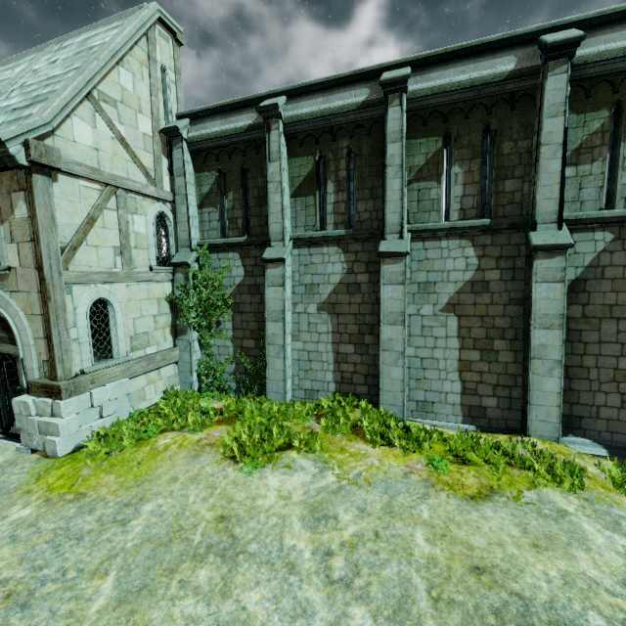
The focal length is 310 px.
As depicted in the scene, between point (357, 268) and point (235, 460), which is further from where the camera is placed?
point (357, 268)

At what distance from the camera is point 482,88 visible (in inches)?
317

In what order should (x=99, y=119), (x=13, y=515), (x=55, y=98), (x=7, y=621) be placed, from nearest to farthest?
(x=7, y=621) < (x=13, y=515) < (x=55, y=98) < (x=99, y=119)

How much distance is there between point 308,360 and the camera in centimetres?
1037

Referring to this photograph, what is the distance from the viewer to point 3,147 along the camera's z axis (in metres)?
6.79

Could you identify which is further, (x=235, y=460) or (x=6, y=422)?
(x=6, y=422)

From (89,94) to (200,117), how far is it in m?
3.33

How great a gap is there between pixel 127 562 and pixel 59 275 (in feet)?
21.8

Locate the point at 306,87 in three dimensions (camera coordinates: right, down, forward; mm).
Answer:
(-193, -6860, 9523)

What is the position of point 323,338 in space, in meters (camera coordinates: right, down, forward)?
(0.33, 0.84, 10.17)

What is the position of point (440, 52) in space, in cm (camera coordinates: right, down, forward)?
(336, -686, 823)

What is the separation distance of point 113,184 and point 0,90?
564 centimetres

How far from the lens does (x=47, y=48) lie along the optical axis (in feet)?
38.0

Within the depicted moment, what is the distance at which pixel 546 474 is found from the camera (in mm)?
6012

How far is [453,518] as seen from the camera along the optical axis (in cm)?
522

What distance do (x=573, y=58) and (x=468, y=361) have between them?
302 inches

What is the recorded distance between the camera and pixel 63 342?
26.1 feet

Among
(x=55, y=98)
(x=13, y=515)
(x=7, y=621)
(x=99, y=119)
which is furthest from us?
(x=99, y=119)

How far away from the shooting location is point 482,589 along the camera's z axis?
407cm

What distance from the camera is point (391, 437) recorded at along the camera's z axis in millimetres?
7324

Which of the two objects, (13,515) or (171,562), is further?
(13,515)

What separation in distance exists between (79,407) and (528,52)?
566 inches

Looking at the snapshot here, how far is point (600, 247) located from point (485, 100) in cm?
475
